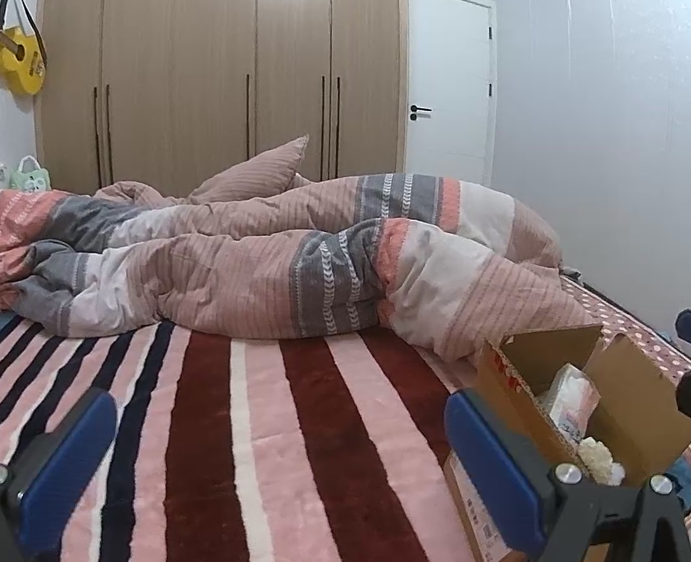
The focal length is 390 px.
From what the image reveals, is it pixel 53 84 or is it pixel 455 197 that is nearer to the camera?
pixel 455 197

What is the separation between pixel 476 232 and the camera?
2.493 ft

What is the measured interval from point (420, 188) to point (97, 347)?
27.07 inches

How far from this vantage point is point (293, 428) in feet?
1.429

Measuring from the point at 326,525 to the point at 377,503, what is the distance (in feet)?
0.188

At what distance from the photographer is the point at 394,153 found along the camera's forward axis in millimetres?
2238

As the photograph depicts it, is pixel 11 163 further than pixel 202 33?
No

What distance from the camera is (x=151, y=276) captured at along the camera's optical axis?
65.4 cm

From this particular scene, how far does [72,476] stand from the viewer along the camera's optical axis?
0.070m

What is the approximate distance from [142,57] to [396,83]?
4.721 ft

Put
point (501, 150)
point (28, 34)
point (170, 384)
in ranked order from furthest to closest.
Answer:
point (501, 150)
point (28, 34)
point (170, 384)

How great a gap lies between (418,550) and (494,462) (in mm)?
293

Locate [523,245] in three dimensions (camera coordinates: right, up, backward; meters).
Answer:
(0.404, 0.076, -0.810)

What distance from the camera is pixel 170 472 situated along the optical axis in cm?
35.0

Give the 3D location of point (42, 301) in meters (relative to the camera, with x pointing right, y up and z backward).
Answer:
(-0.552, -0.039, -0.560)

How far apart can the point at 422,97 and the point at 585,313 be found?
2593 millimetres

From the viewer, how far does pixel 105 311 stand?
23.36 inches

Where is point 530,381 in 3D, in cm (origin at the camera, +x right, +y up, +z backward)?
(18.2, -9.5, -34.1)

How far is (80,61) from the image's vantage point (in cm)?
152.5

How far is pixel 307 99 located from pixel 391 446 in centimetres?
197.5

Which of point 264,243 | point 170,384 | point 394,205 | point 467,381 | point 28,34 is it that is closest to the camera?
point 170,384

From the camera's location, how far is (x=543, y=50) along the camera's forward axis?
2.143m

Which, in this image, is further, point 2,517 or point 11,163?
point 11,163
